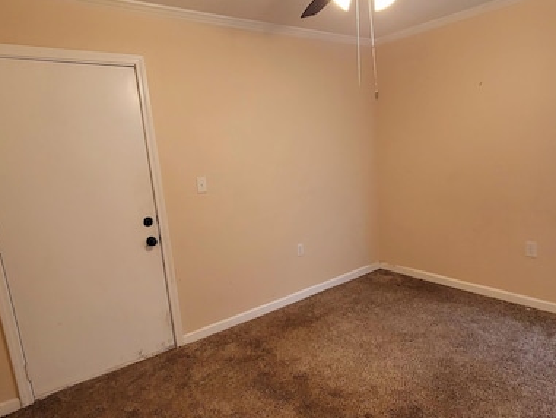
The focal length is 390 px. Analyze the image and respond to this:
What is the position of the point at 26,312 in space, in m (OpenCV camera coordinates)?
(-1.49, 0.62, 2.37)

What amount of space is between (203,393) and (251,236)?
1317 mm

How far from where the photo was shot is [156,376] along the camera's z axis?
255cm

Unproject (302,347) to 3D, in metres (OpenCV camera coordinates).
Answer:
(0.19, 1.01, 2.75)

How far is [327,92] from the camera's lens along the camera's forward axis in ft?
11.9

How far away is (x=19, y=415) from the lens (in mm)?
2271

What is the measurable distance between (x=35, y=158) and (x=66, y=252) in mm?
576

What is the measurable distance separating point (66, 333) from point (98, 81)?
1.59 metres

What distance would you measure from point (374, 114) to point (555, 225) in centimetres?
195

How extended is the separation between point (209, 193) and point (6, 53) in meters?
1.41

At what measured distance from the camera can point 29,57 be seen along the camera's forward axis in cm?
230

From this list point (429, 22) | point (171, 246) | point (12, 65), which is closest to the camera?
point (12, 65)

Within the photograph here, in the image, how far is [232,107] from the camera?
3.05 meters

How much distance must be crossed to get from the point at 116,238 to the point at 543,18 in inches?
130

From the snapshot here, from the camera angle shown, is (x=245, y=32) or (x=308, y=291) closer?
(x=245, y=32)

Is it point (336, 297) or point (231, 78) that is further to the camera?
point (336, 297)

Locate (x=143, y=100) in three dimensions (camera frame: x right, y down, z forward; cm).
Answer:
(-87, -70, 266)

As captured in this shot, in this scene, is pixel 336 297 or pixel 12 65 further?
pixel 336 297

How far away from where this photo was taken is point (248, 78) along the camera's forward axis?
10.2ft

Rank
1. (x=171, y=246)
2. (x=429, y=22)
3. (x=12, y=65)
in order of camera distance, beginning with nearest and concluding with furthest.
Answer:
(x=12, y=65)
(x=171, y=246)
(x=429, y=22)

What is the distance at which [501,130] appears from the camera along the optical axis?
10.0 ft

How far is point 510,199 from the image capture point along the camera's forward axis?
3.07 metres

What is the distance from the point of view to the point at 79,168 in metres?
2.47
